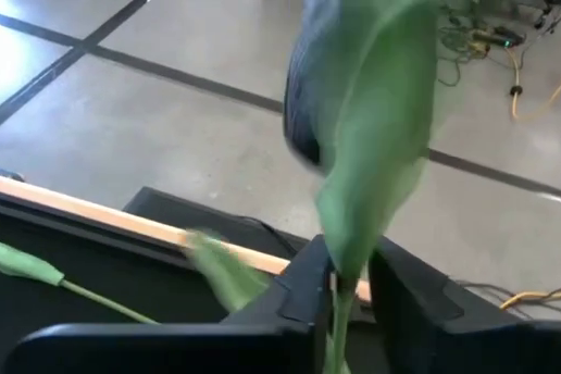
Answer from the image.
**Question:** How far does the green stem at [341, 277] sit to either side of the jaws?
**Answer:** Left 0.006 m

